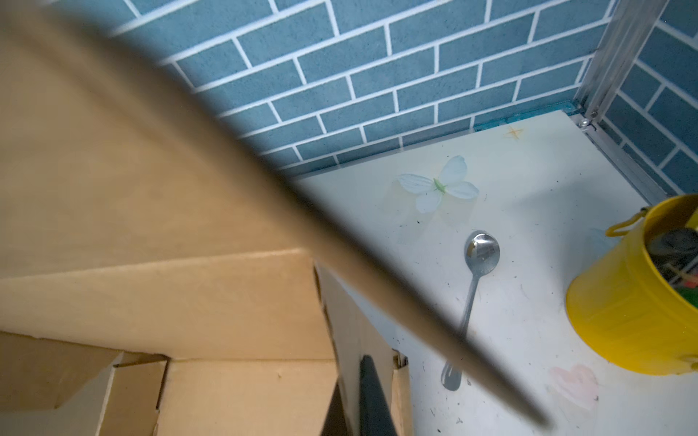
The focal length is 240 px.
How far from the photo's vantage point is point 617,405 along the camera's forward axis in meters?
0.21

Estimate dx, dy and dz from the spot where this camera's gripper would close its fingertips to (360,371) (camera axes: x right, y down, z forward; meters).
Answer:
(0.003, -0.006, -0.013)

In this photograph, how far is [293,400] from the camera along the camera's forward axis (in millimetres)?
221

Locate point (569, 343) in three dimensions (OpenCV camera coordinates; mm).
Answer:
(209, 105, 239)

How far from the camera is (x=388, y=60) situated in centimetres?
34.4

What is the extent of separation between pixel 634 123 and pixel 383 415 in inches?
20.73

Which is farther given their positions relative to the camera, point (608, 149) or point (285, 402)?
point (608, 149)

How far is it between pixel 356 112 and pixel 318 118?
64 mm

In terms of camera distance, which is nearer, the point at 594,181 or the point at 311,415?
the point at 311,415

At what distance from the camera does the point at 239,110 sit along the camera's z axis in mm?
388

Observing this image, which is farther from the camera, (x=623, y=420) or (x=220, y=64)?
(x=220, y=64)

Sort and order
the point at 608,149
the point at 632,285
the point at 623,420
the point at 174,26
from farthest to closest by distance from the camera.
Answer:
the point at 608,149, the point at 174,26, the point at 623,420, the point at 632,285

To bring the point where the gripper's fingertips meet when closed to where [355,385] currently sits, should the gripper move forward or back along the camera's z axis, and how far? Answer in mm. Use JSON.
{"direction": "back", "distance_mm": 19}

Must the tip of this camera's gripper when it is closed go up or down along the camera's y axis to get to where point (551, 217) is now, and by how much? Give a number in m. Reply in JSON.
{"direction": "up", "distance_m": 0.063}

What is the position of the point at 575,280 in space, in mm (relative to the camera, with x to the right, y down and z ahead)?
(228, 50, 255)

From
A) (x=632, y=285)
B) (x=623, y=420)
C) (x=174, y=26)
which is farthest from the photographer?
(x=174, y=26)

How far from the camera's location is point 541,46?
1.135 feet

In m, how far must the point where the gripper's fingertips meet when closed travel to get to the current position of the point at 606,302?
0.23

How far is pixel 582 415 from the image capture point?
21.2cm

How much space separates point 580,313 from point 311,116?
1.353 feet

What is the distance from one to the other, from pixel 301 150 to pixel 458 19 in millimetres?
295

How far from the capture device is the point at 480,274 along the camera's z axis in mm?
290

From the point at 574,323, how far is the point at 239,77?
19.17 inches

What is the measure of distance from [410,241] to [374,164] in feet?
0.52

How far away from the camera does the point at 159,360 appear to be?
263mm

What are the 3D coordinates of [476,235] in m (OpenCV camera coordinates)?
(0.150, 0.009, 0.304)

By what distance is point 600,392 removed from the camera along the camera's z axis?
0.22m
